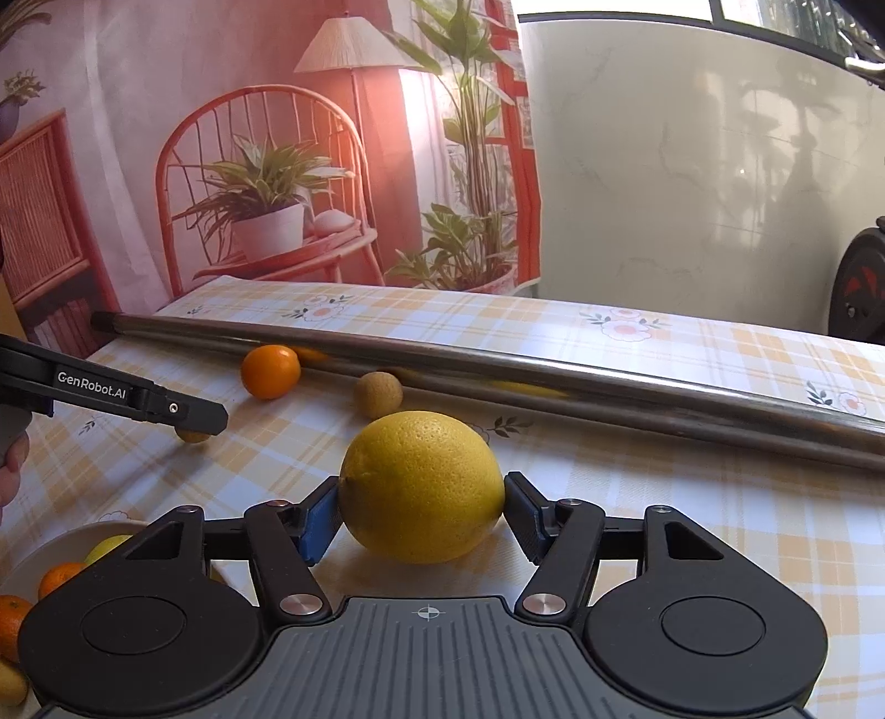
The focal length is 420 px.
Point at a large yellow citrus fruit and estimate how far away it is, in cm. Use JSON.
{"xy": [419, 485], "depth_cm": 10.9}
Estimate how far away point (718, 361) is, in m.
0.226
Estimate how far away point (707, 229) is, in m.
0.918
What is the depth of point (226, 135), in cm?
55.8
